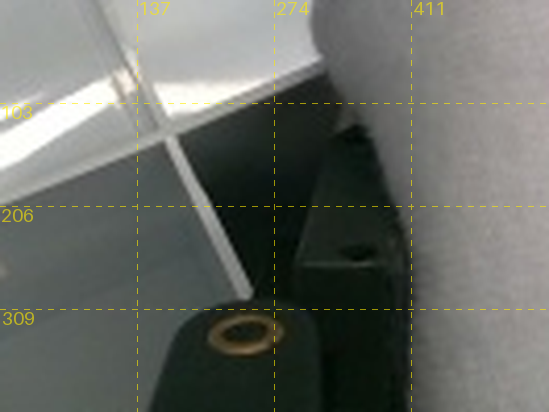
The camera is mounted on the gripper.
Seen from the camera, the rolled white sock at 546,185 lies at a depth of 8.3 cm.
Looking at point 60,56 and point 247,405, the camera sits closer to point 247,405.
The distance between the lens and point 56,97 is 26.4 cm.
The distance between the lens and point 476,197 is 8.6 cm.
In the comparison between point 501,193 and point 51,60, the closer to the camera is point 501,193.
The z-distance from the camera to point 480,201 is 8.5 cm.
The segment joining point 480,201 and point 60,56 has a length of 20.3 cm.
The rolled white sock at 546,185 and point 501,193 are 0.4 cm apart.
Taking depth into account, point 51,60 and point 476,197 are 20.2 cm apart.
